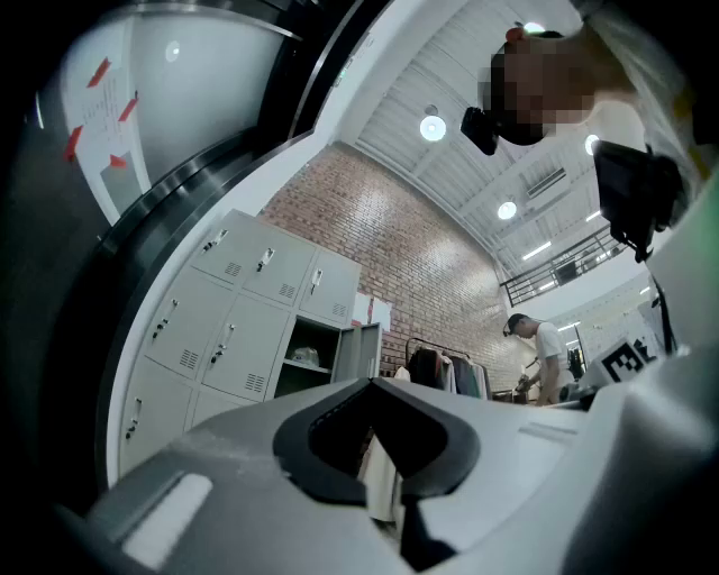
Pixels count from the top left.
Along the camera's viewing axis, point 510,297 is 352 cm out.
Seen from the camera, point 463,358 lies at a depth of 123 cm.
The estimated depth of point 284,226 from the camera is 143 cm.
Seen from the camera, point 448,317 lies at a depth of 203 cm.
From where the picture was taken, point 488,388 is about 121 cm away.
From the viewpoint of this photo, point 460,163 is 309 cm away.
